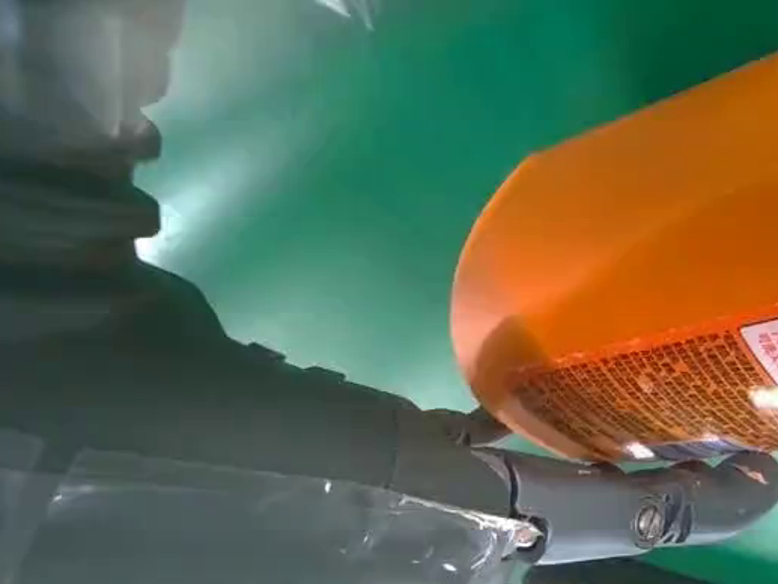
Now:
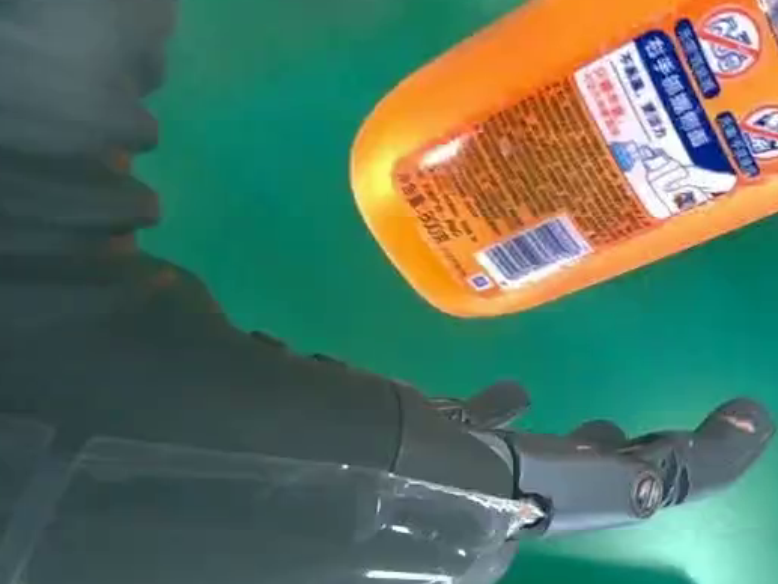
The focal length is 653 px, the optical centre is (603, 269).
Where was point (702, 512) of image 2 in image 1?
out of view
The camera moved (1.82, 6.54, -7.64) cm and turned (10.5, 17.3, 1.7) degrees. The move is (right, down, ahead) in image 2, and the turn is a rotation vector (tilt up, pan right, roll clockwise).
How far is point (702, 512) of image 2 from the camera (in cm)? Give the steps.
Same point in image 1: out of view, so can't triangulate
Depth ≈ 36.0 cm
